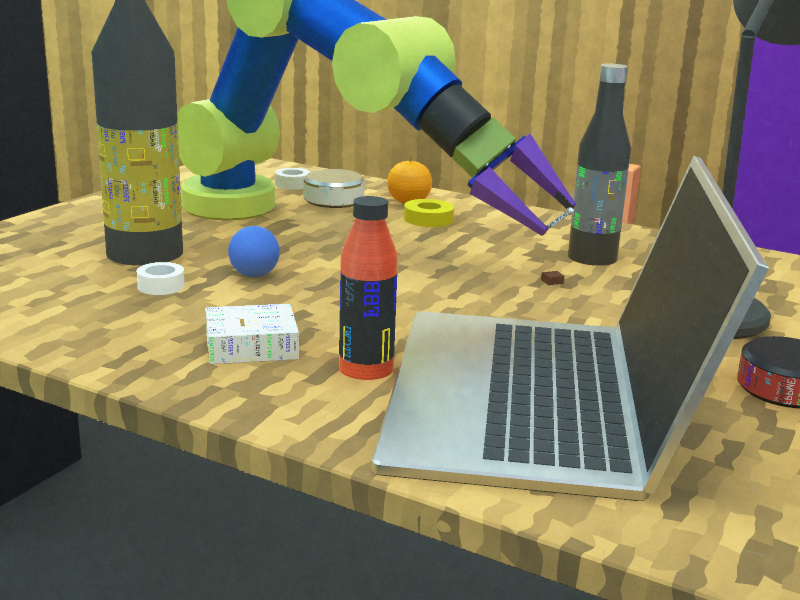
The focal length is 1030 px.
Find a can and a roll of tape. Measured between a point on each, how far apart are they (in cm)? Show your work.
Can: pixel (333, 187), depth ≈ 138.9 cm
Roll of tape: pixel (429, 212), depth ≈ 133.6 cm
Difference across the image ≈ 13.4 cm
Depth difference = 138.9 - 133.6 = 5.3 cm
Straight-line distance = sqrt(difference across the image^2 + depth difference^2) = sqrt(13.4^2 + 5.3^2) = 14.4 cm
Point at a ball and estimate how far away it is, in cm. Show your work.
Position in the image: (253, 251)
Opposite edges: (228, 251), (279, 251)
Span in the image = 279 - 228 = 51 px
Physical span ≈ 5.5 cm
Depth = focal length * physical span / span in the image = 1030 * 5.5 / 51 = 111.1 cm
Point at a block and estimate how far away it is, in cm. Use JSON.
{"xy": [552, 278], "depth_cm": 115.4}
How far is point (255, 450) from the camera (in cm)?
80.4
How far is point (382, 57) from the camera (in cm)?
108.0
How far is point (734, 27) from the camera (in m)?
3.83
